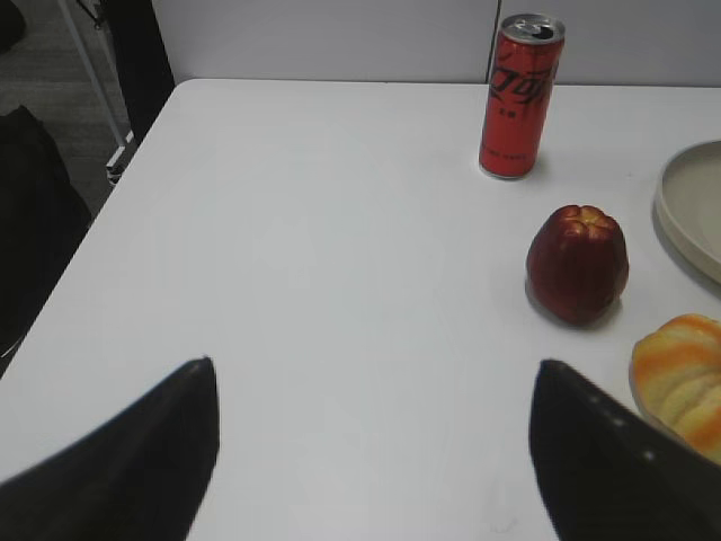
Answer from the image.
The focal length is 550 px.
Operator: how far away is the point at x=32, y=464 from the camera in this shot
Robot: 0.366 m.
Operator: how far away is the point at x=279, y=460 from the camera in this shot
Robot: 0.364 m.
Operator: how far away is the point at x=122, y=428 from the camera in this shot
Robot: 0.088 m.
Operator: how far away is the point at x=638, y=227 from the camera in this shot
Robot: 0.509 m.
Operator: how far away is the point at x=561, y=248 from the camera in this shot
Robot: 0.406 m.
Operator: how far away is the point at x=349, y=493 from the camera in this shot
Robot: 0.348 m.
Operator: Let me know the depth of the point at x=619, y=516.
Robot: 0.082 m.
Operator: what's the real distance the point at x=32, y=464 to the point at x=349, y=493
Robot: 0.210 m.
